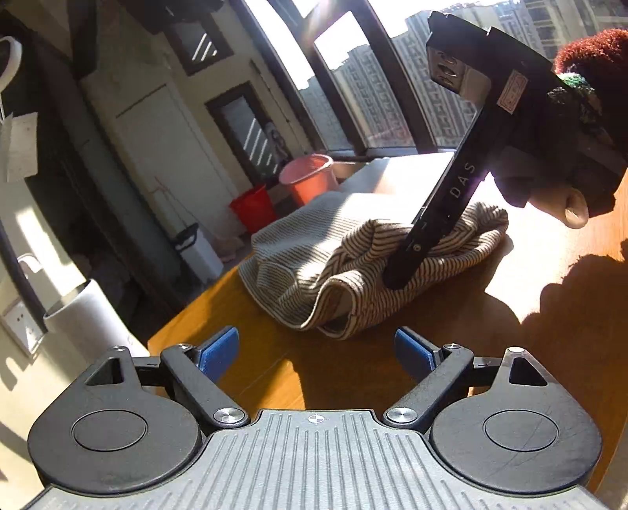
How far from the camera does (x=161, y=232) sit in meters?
2.25

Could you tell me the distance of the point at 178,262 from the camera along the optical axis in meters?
2.24

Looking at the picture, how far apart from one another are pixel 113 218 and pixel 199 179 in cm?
105.0

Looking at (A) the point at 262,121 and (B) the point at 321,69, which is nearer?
(B) the point at 321,69

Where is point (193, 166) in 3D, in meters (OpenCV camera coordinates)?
(-1.007, -0.752, 2.232)

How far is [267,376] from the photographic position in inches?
10.78

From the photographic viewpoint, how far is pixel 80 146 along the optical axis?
1595mm

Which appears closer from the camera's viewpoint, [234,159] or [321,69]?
[321,69]

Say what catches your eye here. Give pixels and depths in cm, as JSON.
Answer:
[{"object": "bare wooden counter", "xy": [274, 376], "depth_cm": 27.1}]

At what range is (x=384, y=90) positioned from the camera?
1.42 m

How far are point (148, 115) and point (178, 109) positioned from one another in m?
0.26

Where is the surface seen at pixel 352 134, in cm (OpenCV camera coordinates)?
(27.1, -86.7, 195.4)

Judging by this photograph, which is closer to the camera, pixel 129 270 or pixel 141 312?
pixel 129 270

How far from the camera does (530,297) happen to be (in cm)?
19.4

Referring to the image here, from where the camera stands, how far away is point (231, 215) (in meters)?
2.45

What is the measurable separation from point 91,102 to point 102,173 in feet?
2.22

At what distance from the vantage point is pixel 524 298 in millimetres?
197

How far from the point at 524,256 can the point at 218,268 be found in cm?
217.3
